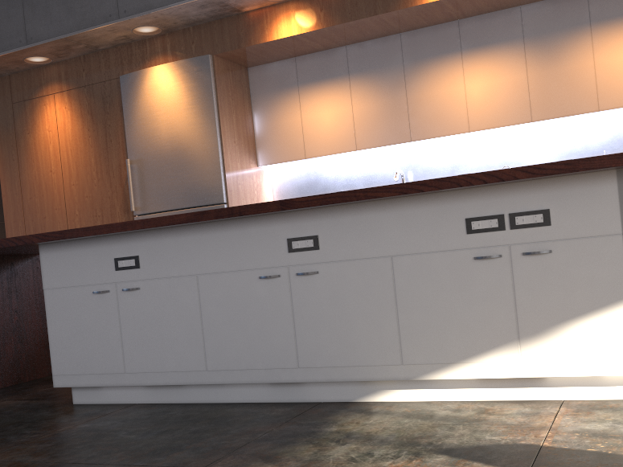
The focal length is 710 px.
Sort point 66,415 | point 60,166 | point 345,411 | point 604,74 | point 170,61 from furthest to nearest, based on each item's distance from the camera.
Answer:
point 60,166
point 170,61
point 604,74
point 66,415
point 345,411

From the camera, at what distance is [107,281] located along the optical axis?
3825mm

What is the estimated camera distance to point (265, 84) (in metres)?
6.42

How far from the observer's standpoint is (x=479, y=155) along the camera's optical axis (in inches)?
230

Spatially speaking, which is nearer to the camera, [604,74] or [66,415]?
[66,415]

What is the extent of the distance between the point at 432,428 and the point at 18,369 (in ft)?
11.6

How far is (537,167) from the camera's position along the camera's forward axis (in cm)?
274

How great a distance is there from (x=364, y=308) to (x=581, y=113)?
2989 millimetres

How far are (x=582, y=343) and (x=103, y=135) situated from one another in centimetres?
495

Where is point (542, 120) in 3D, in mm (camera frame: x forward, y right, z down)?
(5383, 1756, -862)

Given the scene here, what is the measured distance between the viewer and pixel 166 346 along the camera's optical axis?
3.66m

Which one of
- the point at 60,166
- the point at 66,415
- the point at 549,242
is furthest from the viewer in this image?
the point at 60,166

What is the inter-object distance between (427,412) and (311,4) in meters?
3.73

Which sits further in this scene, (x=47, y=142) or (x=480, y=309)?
(x=47, y=142)

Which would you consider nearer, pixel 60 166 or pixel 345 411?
pixel 345 411

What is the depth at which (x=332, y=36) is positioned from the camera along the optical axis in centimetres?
580

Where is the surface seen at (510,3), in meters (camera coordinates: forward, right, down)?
(5.38, 1.50, -1.73)

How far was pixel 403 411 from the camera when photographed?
2.99 metres

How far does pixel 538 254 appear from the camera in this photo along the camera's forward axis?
2.85m

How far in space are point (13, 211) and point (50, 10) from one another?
202 cm

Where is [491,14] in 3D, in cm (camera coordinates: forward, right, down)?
(554, 140, -170)

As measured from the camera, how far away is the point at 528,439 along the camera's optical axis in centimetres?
237

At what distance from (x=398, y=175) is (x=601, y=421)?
3.55 m
